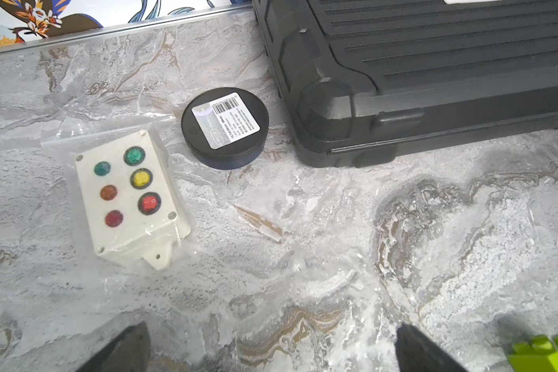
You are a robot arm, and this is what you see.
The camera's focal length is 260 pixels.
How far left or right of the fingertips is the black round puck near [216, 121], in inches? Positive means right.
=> -2.1
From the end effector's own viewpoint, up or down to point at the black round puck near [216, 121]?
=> up
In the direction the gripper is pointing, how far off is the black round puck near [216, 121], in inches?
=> 7.4
